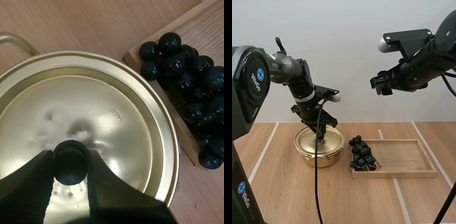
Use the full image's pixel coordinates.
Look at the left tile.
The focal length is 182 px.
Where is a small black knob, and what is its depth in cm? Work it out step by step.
Position in the image: (70, 163)
Edge pixels: (70, 140), (70, 185)
Apparent size = 185 - 140 = 45 px
Actual size ≈ 3.1 cm
Distance = focal length * actual size / apparent size = 182 * 3.1 / 45 = 12.5 cm
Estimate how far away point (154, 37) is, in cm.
19.9
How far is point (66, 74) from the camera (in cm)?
15.0
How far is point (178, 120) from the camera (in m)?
0.197
